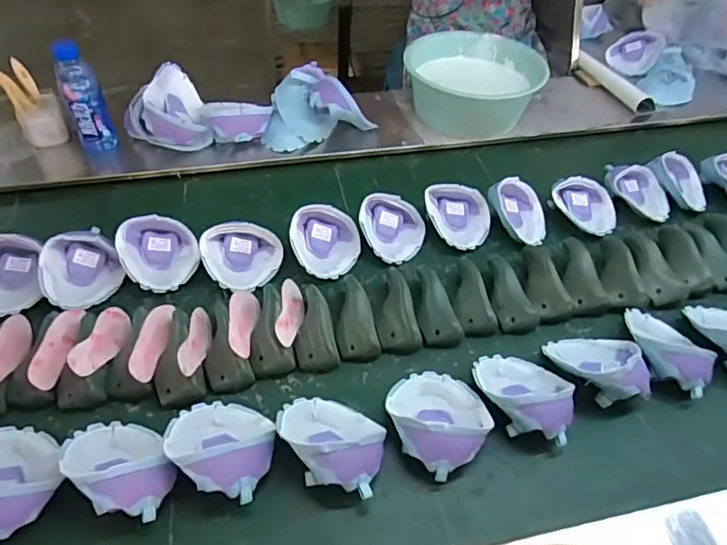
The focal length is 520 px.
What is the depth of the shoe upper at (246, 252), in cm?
86.4
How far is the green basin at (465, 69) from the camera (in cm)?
123.5
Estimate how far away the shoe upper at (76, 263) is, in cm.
82.6
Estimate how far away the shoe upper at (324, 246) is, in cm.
88.7
